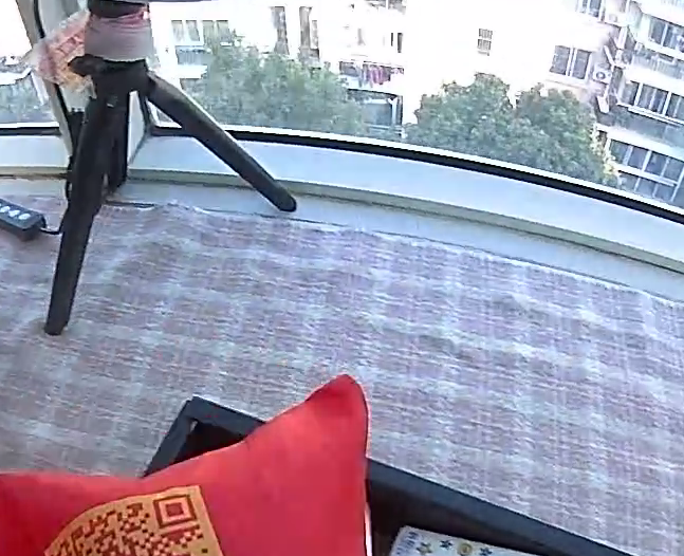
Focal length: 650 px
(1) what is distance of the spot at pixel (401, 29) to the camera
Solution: Estimated at 16.9 inches.
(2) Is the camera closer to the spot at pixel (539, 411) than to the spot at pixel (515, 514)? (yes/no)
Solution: No.
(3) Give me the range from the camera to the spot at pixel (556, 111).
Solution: Depth: 17.6 inches.
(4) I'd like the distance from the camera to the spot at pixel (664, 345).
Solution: Close to 16.4 inches.
